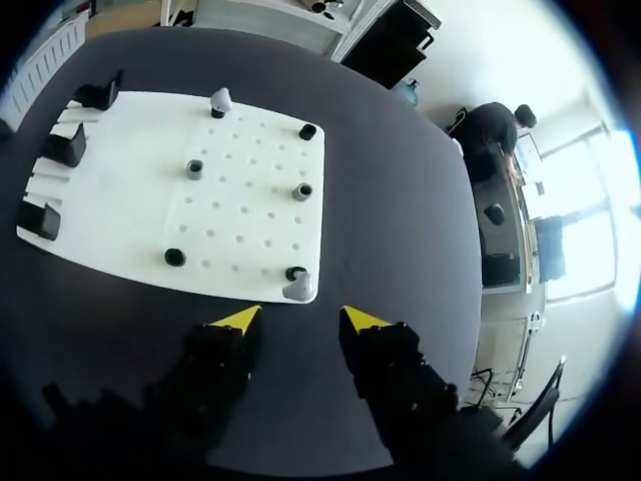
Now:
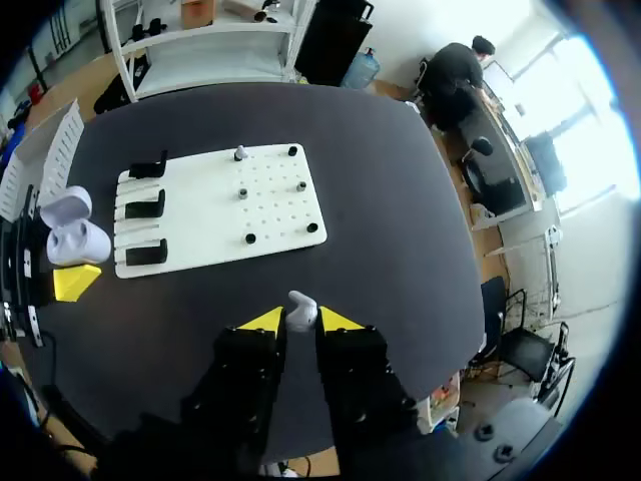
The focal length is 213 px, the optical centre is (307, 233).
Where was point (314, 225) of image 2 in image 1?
[301, 271]
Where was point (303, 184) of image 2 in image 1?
[307, 190]
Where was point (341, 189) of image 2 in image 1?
[361, 219]
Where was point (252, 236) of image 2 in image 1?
[179, 256]
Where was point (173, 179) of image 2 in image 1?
[114, 117]
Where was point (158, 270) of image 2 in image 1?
[48, 247]
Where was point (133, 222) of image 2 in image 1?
[49, 165]
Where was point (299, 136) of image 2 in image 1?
[325, 122]
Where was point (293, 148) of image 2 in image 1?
[310, 128]
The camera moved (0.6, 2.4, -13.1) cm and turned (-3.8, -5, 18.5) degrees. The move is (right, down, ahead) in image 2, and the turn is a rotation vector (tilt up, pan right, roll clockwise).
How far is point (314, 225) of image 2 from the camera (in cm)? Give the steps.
Match in image 1: (301, 271)
Lens distortion: small
With the camera's turn undone = (301, 271) rotated by (3.8, 5, -18.5) degrees = (329, 254)
Parallax in y = 254 − 225 = 29 px
Pixels from centre = 254 − 233 = 21 px
Depth = (focal length × move down − pixels from centre × move ahead) / parallax = (213 × 2.4 − 21 × (-13.1)) / 29 = (511.2 − (-275.1)) / 29 = 786.3 / 29 = 27.1 cm
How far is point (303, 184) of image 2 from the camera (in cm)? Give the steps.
Match in image 1: (307, 190)
Lens distortion: small
With the camera's turn undone = (307, 190) rotated by (3.8, 5, -18.5) degrees = (309, 175)
Parallax in y = 175 − 184 = -9 px, too small to triangulate
Depth by eye ≈ 28.6 cm
